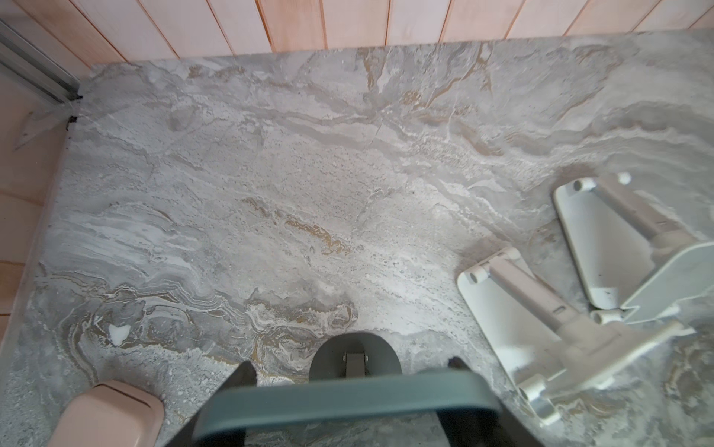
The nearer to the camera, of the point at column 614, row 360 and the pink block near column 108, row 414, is the point at column 614, row 360.
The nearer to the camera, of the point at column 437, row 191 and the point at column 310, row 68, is the point at column 437, row 191.
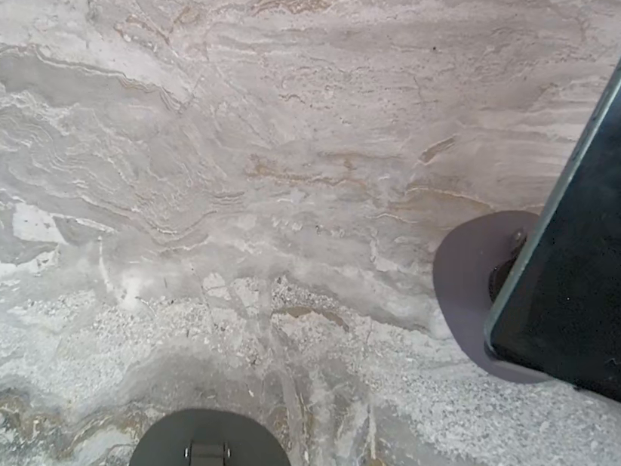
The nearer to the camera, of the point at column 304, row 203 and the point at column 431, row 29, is the point at column 304, row 203.
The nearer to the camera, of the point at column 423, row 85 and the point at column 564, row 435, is the point at column 564, row 435.
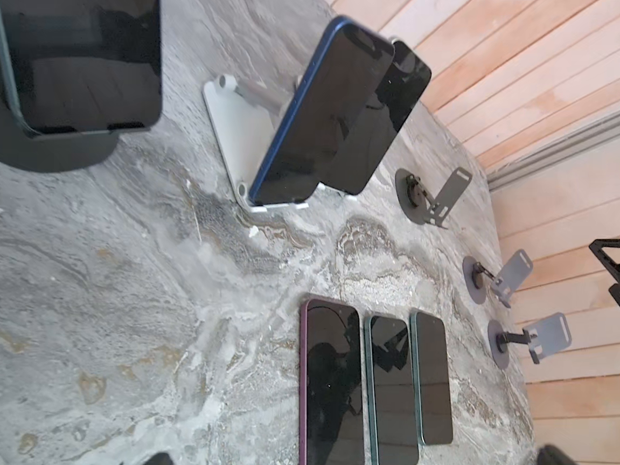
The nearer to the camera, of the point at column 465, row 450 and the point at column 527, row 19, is the point at column 465, row 450.
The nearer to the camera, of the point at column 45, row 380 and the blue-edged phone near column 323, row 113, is the point at column 45, row 380.
